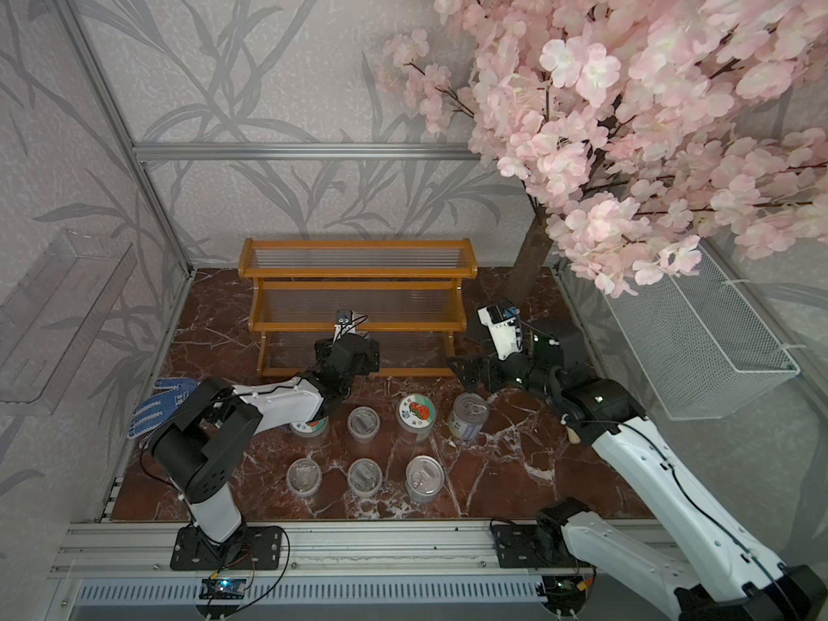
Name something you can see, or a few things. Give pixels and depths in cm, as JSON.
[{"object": "brown tree trunk", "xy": [522, 282], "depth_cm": 91.5}]
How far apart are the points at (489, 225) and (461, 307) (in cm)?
38.5
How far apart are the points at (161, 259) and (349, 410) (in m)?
0.717
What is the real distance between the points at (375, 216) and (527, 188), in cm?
59.9
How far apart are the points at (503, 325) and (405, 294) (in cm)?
53.7
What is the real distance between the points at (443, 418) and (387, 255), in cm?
50.9
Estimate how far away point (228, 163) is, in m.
1.004
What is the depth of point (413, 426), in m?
0.821
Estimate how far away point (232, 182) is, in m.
1.048
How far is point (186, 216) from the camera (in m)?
1.126
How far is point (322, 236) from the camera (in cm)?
119.3
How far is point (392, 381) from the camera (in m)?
0.982
